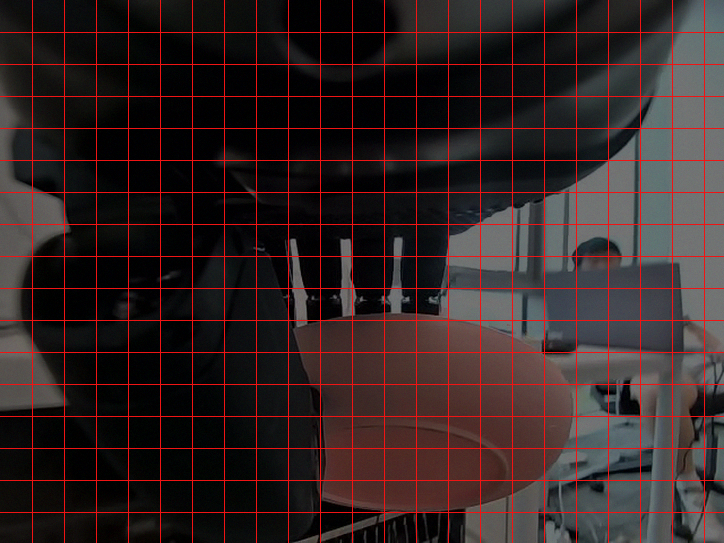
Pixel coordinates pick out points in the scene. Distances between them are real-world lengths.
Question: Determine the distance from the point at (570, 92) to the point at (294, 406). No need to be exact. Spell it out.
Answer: seven centimetres

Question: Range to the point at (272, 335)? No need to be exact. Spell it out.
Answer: seven centimetres

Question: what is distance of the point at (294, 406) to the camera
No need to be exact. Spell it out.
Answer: seven centimetres

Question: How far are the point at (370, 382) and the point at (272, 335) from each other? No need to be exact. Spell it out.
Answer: five centimetres

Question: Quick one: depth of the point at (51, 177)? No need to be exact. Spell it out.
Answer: five centimetres

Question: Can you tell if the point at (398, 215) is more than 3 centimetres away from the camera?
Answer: yes

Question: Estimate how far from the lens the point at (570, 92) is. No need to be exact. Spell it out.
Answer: five centimetres

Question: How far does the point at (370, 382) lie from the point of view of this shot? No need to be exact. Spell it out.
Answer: ten centimetres

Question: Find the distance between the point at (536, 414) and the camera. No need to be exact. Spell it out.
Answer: eleven centimetres

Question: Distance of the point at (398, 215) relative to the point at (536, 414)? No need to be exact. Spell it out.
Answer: eight centimetres

